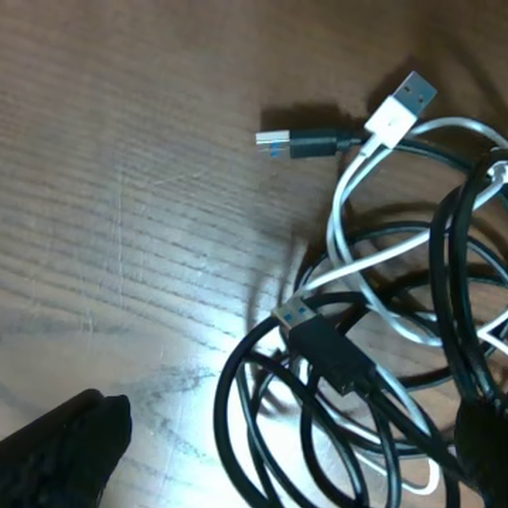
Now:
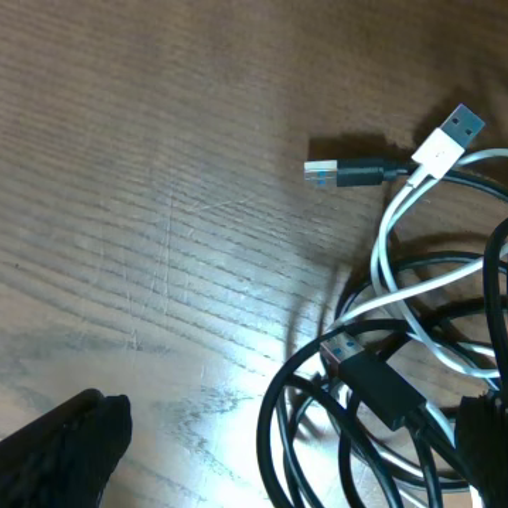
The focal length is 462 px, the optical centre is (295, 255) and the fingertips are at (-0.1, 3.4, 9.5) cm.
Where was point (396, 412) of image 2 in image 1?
[345, 377]
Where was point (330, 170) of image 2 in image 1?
[282, 141]
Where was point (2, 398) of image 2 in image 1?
out of view
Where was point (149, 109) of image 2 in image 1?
[93, 80]
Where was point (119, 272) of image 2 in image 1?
[70, 252]
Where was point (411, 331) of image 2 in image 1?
[367, 302]
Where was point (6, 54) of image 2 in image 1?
out of view
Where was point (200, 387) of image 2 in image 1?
[160, 366]
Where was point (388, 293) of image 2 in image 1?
[344, 265]
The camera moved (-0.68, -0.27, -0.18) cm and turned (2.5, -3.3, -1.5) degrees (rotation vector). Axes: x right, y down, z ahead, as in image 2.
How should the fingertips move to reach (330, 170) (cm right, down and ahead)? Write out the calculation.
Match in image 1: (282, 141)
Lens distortion: small
With the camera's turn undone = (282, 141) rotated by (-2.5, 3.3, 1.5) degrees = (311, 162)
Parallax in x = 311 − 330 = -19 px
Pixels from centre = 311 − 295 = 16 px
Depth = (focal length × move right − pixels from centre × move ahead) / parallax = (462 × (-0.68) − 16 × (-0.18)) / (-19) = (-314.16 − (-2.88)) / (-19) = -311.28 / (-19) = 16.4 cm
Right of the camera = (x − centre x) × depth / focal length = (330 − 295) × 16.4 / 462 = 1.2 cm
Down from the camera = (y − centre y) × depth / focal length = (170 − 255) × 16.4 / 462 = -3.0 cm
From the fingertips = (right, down, depth) − fingertips = (1.2, -3.0, 16.4) − (-0.1, 3.4, 9.5) = (1.3, -6.4, 6.9) cm
Between the fingers? no
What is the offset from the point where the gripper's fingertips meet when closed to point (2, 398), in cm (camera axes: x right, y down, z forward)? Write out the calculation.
Match in image 1: out of view, so can't triangulate
Depth ≈ 22.2 cm
Right of the camera ≈ -14.3 cm
Down from the camera ≈ 7.0 cm
From the fingertips = (right, down, depth) − fingertips = (-14.3, 7.0, 22.2) − (-0.1, 3.4, 9.5) = (-14.2, 3.6, 12.7) cm
Between the fingers? no
